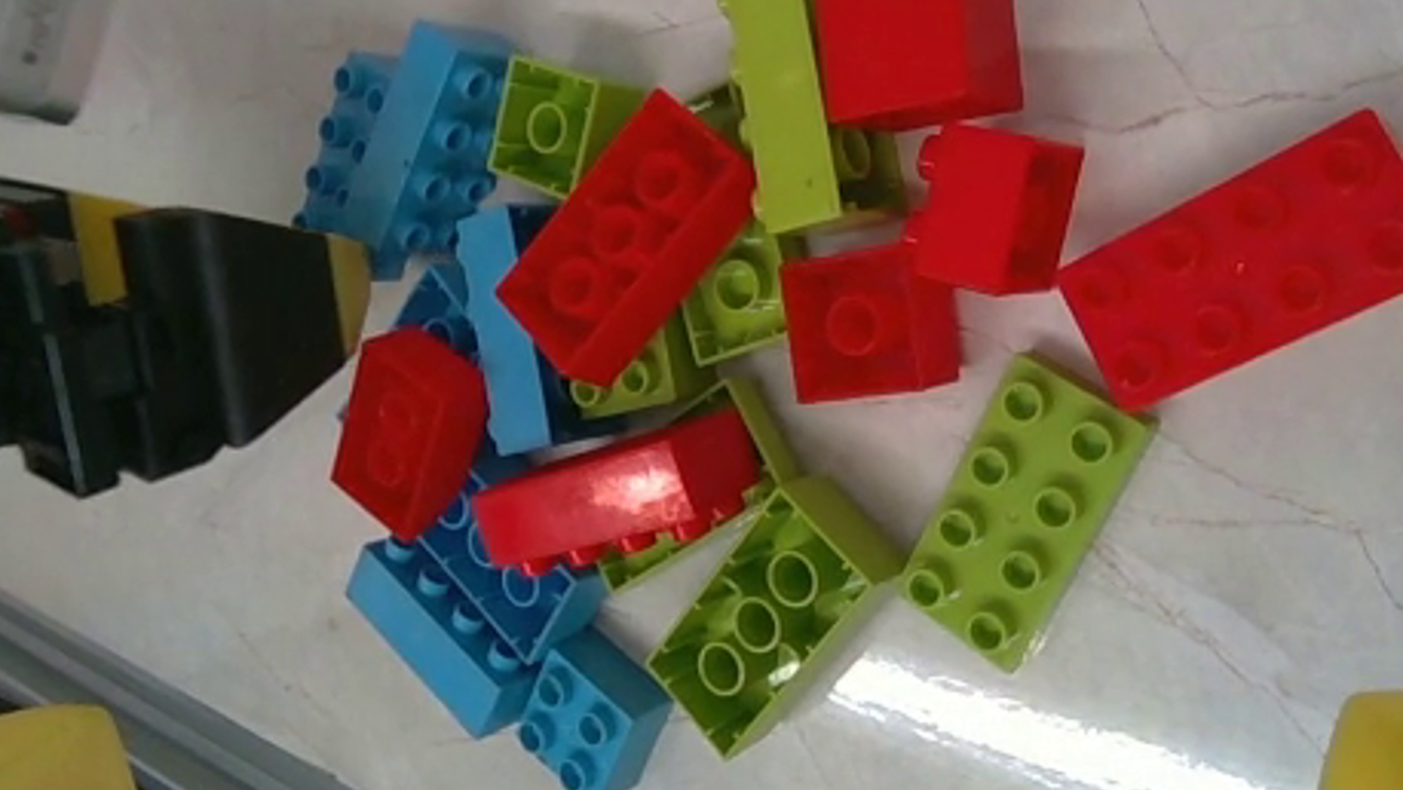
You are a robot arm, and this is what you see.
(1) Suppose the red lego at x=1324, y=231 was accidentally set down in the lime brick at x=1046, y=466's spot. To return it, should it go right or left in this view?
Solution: right
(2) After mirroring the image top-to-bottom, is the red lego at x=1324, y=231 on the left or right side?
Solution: right
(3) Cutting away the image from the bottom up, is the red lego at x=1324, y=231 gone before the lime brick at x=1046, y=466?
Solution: no
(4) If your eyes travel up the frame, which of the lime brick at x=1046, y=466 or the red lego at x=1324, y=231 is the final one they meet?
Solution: the red lego
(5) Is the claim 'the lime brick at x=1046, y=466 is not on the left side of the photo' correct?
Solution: yes
